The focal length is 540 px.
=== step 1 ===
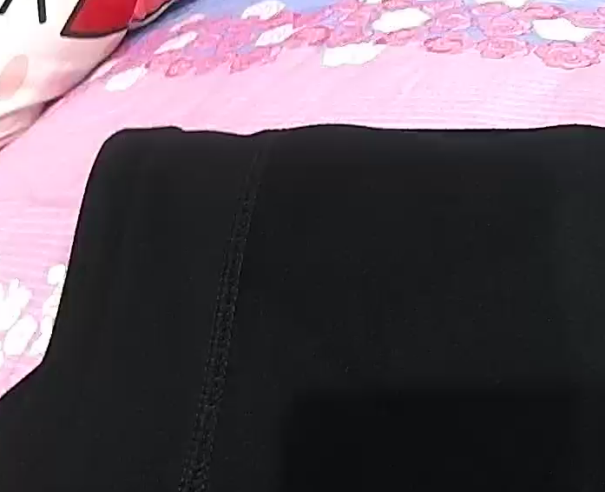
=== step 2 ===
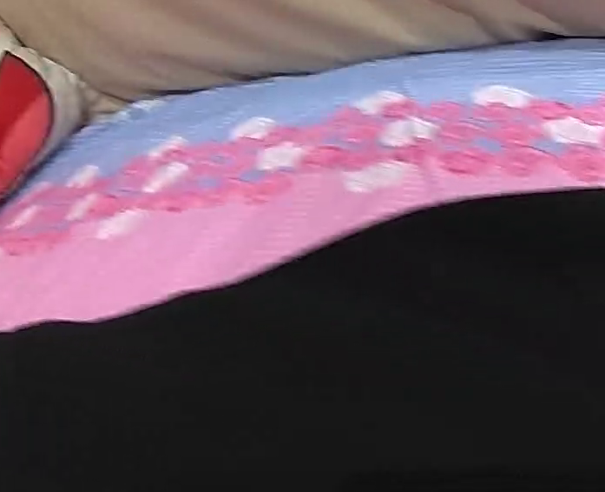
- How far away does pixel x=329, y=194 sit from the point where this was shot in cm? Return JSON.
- {"value_cm": 30.8}
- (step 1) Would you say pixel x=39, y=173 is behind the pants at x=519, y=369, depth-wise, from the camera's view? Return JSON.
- {"value": true}
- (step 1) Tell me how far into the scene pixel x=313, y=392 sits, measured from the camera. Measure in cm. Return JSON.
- {"value_cm": 13.1}
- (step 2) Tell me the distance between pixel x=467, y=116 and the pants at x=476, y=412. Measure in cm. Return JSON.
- {"value_cm": 23.7}
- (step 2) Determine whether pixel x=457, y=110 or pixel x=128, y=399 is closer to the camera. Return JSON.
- {"value": "pixel x=128, y=399"}
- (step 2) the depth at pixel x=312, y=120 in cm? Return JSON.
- {"value_cm": 40.3}
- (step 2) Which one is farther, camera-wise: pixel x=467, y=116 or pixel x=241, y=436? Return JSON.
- {"value": "pixel x=467, y=116"}
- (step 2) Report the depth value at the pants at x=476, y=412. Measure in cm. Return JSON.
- {"value_cm": 15.2}
